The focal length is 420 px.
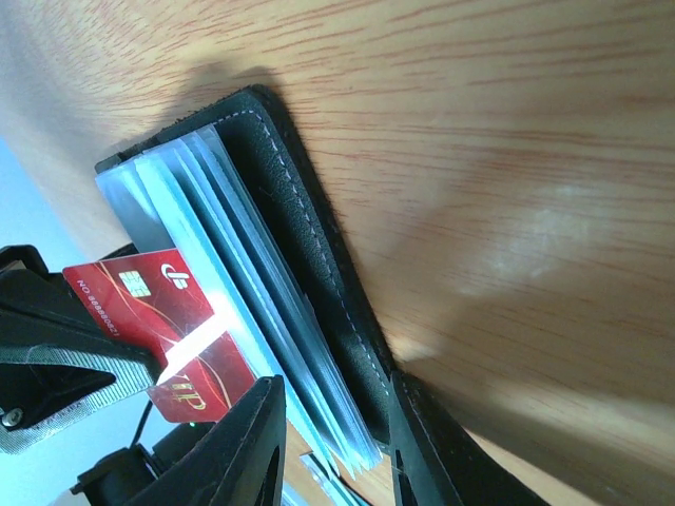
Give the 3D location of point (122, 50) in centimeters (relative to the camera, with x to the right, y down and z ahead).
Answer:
(-5.6, -5.3, 10.8)

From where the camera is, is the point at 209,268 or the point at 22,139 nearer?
the point at 209,268

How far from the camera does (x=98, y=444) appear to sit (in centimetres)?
73.5

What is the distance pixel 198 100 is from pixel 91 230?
32.8 centimetres

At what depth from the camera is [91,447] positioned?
726mm

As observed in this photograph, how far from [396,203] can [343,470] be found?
6.22 inches

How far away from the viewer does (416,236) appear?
66 millimetres

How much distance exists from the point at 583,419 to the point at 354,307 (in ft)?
0.142

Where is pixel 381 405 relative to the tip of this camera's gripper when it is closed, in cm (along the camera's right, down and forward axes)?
(1.1, 0.4, 0.6)

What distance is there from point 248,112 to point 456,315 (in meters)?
0.050

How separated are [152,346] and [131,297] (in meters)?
0.024

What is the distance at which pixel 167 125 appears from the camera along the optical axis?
113 millimetres

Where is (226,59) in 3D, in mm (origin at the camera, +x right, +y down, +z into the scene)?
(-20, -35, 77)

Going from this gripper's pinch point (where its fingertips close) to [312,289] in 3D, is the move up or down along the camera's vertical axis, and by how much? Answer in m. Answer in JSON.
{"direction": "up", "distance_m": 0.025}

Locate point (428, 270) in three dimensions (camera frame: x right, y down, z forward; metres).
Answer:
(0.016, 0.003, 0.068)

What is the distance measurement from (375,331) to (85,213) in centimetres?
32.2

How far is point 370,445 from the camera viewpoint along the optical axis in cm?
11.0

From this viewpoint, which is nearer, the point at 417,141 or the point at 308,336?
the point at 417,141

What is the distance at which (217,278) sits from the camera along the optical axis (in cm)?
8.9

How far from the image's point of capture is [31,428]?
0.549ft

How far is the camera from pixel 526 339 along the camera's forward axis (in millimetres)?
61

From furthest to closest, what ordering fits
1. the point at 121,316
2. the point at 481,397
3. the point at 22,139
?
the point at 22,139 → the point at 121,316 → the point at 481,397

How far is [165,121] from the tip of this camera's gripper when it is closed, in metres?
0.085

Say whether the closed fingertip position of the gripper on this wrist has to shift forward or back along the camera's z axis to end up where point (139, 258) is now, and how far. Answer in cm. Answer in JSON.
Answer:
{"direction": "forward", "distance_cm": 3.9}

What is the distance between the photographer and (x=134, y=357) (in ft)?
0.516

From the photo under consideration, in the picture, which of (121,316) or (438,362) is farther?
(121,316)

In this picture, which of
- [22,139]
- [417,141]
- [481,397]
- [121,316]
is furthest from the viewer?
[22,139]
